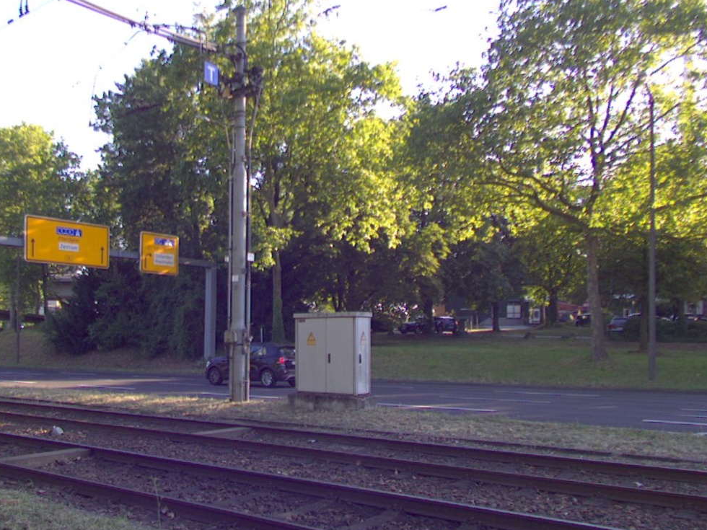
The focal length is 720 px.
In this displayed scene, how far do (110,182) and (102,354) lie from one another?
12.4 meters

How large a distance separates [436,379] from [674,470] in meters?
21.7

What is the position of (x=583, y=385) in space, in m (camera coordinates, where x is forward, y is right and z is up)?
(26.82, 7.90, -4.17)

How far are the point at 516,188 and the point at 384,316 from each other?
12.2 m

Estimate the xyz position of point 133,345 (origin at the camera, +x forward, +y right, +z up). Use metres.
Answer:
(45.08, -14.29, -5.02)

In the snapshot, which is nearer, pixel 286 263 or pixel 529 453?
pixel 529 453

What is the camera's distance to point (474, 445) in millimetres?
10437

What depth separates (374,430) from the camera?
37.6 ft

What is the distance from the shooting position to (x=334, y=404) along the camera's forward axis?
42.5ft

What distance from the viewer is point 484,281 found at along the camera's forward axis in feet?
185

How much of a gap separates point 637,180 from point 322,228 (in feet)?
57.0

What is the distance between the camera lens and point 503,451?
9477 mm

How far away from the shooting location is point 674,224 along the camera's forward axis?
33.0m

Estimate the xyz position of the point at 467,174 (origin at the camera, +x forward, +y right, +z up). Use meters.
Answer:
(27.50, 3.96, 3.14)

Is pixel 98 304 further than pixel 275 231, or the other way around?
pixel 98 304

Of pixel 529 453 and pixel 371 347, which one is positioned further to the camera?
pixel 371 347

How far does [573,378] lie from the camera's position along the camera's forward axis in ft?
93.9

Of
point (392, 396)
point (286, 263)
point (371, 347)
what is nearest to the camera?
point (371, 347)

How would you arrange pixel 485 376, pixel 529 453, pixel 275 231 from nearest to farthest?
pixel 529 453, pixel 485 376, pixel 275 231

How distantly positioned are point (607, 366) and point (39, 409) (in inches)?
889

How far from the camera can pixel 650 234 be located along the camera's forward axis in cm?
3300

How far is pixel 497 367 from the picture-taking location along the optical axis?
105 feet

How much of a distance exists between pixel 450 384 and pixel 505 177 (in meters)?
8.49
